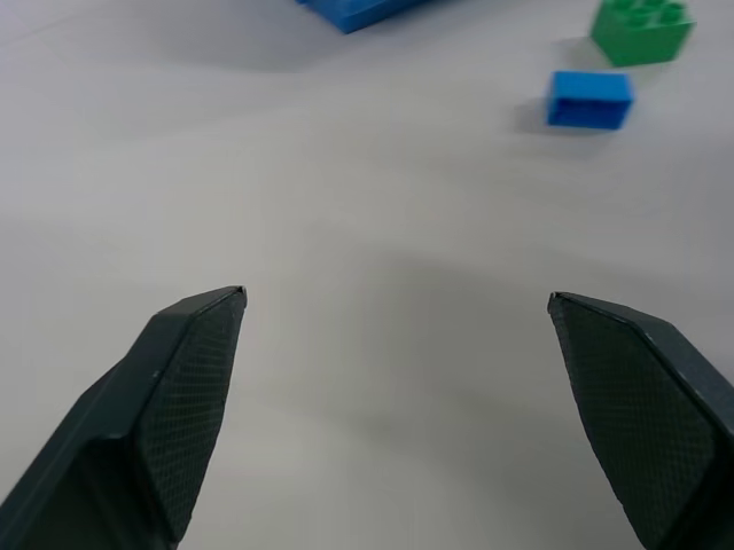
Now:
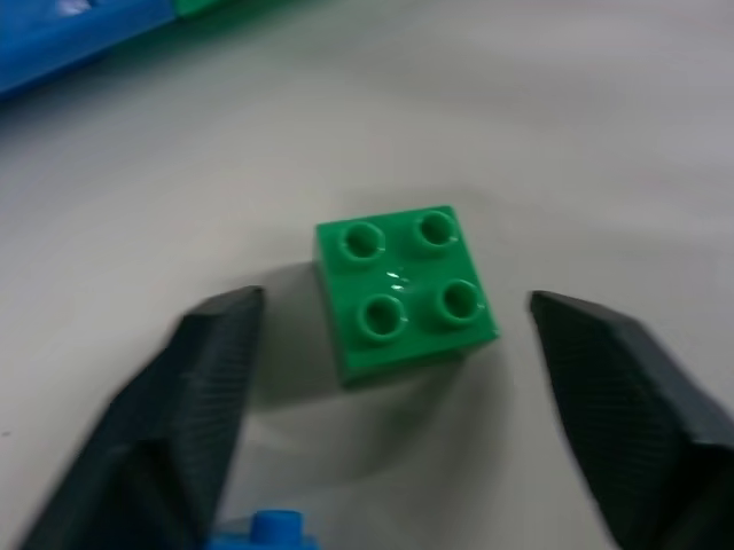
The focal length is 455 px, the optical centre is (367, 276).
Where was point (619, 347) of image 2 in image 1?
on the gripper
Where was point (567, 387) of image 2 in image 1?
on the gripper
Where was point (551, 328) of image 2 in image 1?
on the gripper
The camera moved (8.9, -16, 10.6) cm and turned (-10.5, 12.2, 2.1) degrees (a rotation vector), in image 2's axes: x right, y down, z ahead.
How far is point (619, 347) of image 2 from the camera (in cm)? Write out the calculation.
Match in image 1: it moves with the camera, so can't triangulate
Depth ≈ 7.1 cm
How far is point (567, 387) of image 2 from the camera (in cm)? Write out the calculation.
Match in image 1: it moves with the camera, so can't triangulate
Depth ≈ 8.7 cm
